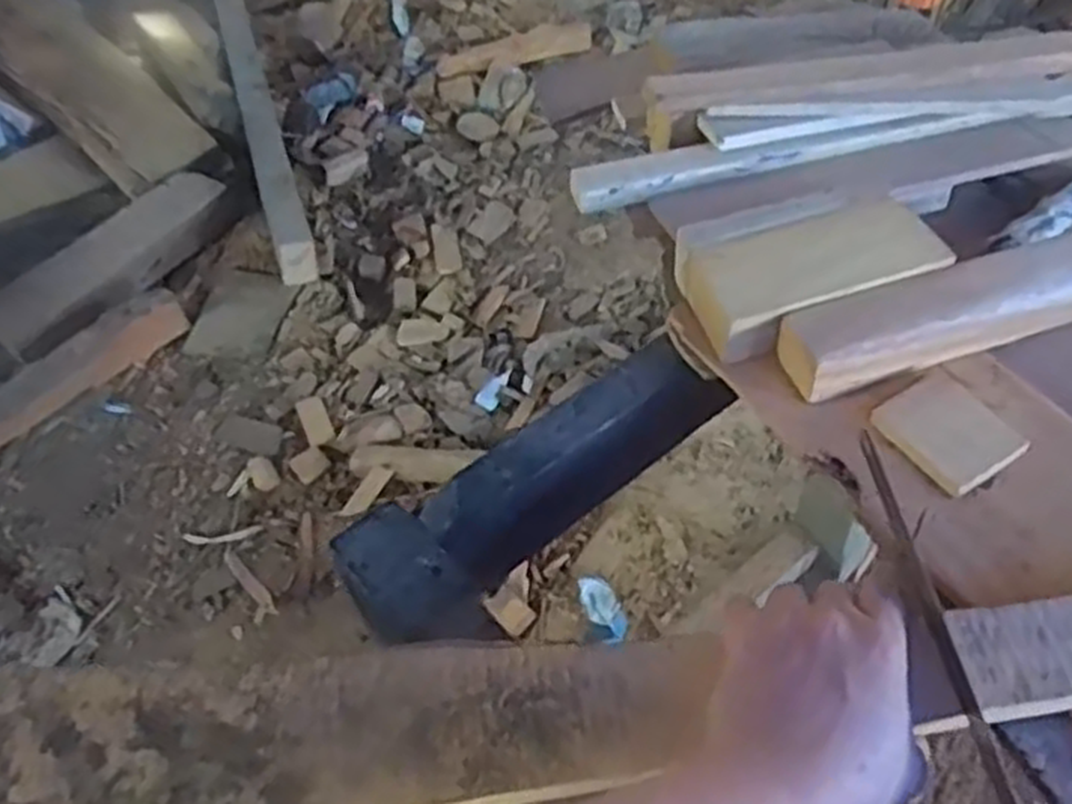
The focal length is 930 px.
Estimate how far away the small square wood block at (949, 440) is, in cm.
51.7
